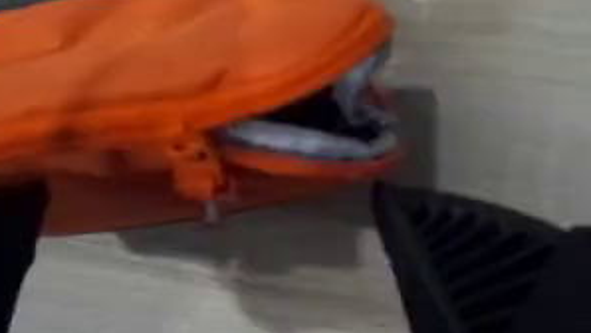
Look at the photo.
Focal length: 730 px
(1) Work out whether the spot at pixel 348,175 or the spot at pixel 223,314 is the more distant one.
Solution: Farther: the spot at pixel 223,314
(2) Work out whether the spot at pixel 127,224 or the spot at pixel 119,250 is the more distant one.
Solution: Farther: the spot at pixel 119,250
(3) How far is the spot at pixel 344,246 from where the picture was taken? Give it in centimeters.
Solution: Roughly 26.9 cm.
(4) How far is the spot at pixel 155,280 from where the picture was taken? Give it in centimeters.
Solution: About 28.0 cm.
